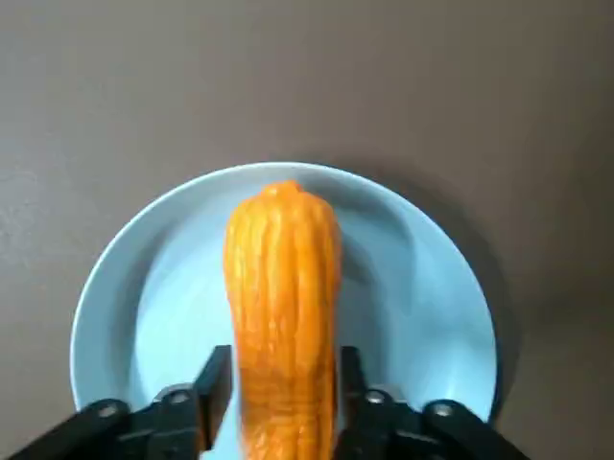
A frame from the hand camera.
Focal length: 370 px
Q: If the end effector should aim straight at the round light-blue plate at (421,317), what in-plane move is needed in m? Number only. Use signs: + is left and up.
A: [-0.061, 0.013]
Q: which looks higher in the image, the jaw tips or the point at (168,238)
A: the point at (168,238)
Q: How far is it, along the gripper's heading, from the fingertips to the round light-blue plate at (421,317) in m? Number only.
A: 0.018
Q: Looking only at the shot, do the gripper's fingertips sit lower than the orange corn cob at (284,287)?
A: yes
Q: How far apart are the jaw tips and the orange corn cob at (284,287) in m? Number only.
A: 0.050
